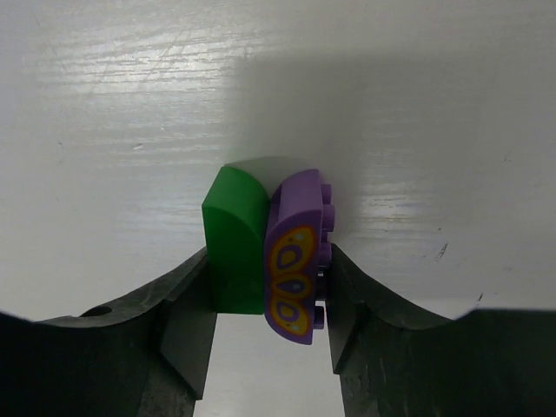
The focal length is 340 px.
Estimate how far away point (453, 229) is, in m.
0.141
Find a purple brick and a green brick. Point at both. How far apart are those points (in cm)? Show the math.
Purple brick: at (296, 261), depth: about 11.5 cm
Green brick: at (234, 253), depth: about 11.6 cm
Difference in the image plane: about 2.1 cm
Depth difference = 11.6 - 11.5 = 0.1 cm
Straight-line distance = sqrt(difference in the image plane^2 + depth difference^2) = sqrt(2.1^2 + 0.1^2) = 2.1 cm
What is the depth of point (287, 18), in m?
0.107
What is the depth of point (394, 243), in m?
0.147
